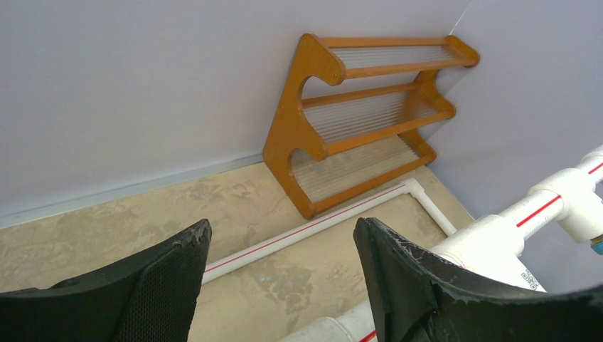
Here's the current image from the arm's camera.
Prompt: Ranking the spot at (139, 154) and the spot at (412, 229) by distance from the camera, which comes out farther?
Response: the spot at (412, 229)

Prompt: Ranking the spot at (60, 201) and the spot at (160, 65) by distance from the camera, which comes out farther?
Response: the spot at (60, 201)

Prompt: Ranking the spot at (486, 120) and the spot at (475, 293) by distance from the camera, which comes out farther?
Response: the spot at (486, 120)

